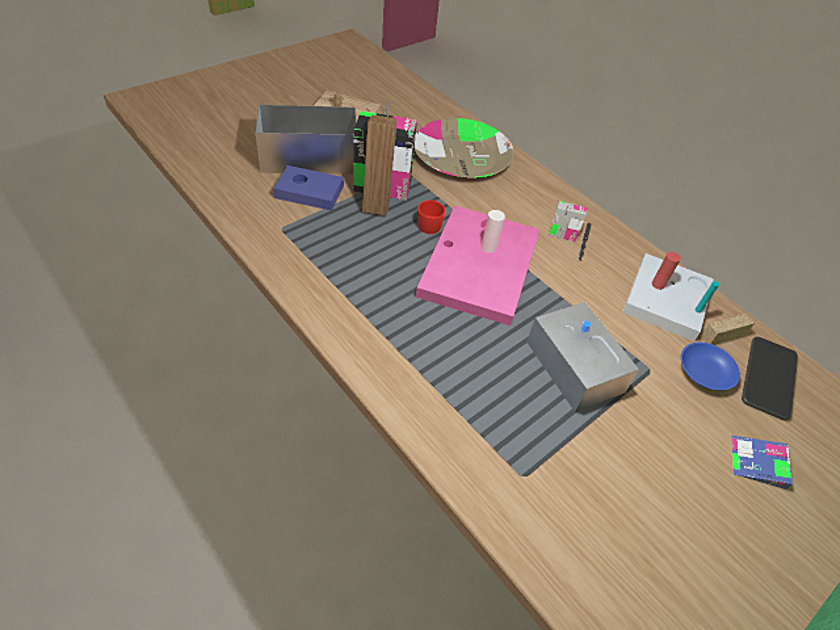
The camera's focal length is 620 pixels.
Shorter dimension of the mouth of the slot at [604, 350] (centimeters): 2 centimetres
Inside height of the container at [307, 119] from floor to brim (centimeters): 8 centimetres
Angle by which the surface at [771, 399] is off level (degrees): 0 deg
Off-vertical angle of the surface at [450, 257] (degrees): 90 deg
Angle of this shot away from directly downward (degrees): 41 deg
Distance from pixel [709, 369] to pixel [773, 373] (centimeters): 10 centimetres
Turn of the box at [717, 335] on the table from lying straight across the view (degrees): 21 deg
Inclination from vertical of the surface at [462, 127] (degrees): 59 deg
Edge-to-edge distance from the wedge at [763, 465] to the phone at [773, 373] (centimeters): 5 centimetres
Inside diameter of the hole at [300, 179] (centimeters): 3 centimetres
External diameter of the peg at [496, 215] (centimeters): 3 centimetres
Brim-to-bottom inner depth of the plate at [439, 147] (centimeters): 2 centimetres
